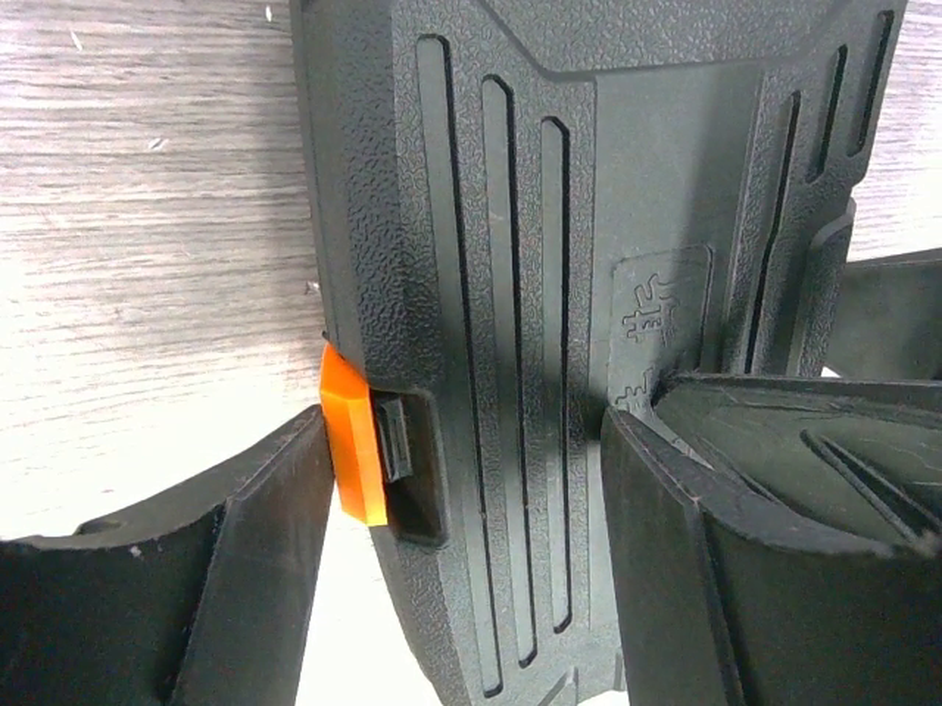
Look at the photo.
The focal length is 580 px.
distance, fingertips to the orange latch ... 3.7 cm
